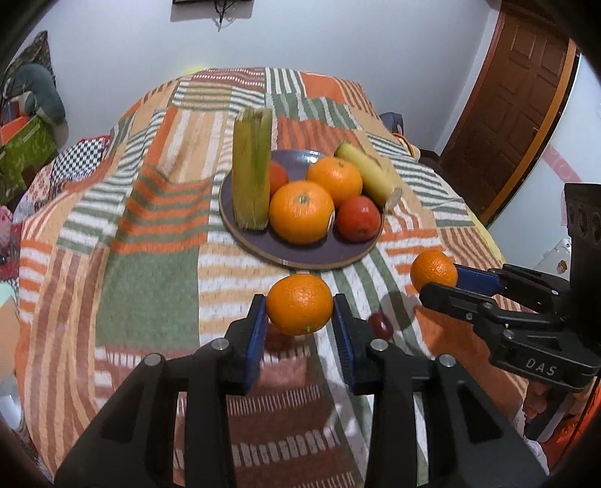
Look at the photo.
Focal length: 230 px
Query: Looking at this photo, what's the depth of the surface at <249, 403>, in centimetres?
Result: 13.2
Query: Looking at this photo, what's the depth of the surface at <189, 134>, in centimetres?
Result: 31.6
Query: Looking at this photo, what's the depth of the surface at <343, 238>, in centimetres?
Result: 25.1
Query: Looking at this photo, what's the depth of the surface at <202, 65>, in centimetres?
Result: 85.9
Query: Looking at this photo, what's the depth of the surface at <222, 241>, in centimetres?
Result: 21.4
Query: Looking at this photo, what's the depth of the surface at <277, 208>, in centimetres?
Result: 21.3
